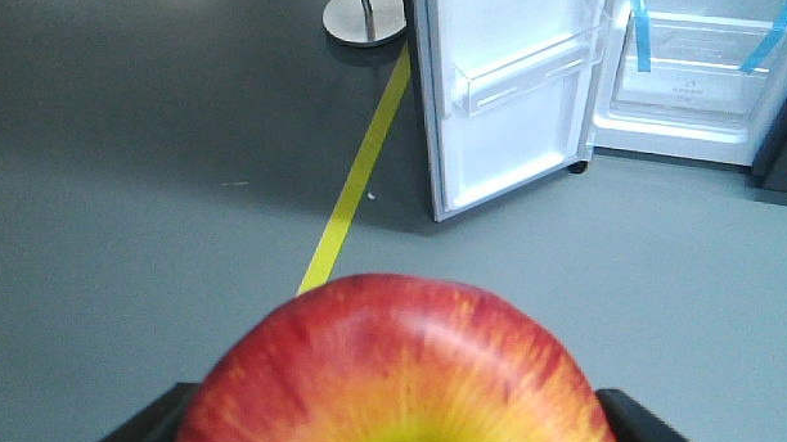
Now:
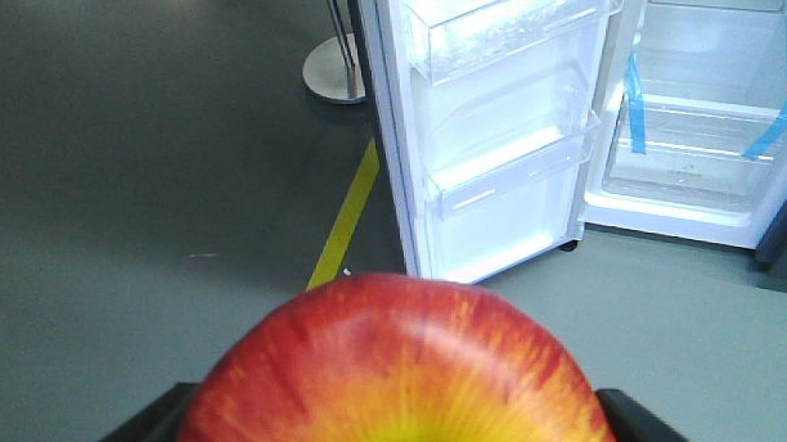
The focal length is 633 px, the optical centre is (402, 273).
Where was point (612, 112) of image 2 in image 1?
[620, 29]
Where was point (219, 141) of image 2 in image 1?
[245, 83]
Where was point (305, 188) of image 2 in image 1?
[328, 123]
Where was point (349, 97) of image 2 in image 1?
[368, 40]
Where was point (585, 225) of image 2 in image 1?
[594, 149]
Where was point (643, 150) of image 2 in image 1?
[648, 68]
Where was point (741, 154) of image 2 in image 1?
[739, 68]
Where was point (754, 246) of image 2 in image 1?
[750, 162]
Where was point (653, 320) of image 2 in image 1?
[658, 230]
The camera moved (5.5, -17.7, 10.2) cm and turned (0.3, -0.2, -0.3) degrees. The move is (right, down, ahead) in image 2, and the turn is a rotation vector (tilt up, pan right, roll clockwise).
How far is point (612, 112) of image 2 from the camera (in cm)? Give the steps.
Match in image 1: (620, 29)
Lens distortion: small
Corrected for the turn = (620, 29) rotated by (-0.3, 0.2, 0.3) degrees = (623, 34)
Shift in y = 34 − 112 = -78 px
Pixels from centre = 34 − 273 = -239 px
Depth = (focal length × move down − pixels from centre × move ahead) ÷ shift = (633 × (-17.7) − (-239) × 10.2) ÷ (-78) = (-11204.1 − (-2437.8)) ÷ (-78) = -8766.3 ÷ (-78) = 112.4 cm
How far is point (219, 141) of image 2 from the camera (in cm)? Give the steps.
Match in image 1: (245, 83)
Lens distortion: small
Corrected for the turn = (245, 83) rotated by (-0.3, 0.2, 0.3) degrees = (249, 86)
Shift in y = 86 − 141 = -55 px
Pixels from centre = 86 − 273 = -187 px
Depth = (focal length × move down − pixels from centre × move ahead) ÷ shift = (633 × (-17.7) − (-187) × 10.2) ÷ (-55) = (-11204.1 − (-1907.4)) ÷ (-55) = -9296.7 ÷ (-55) = 169.0 cm
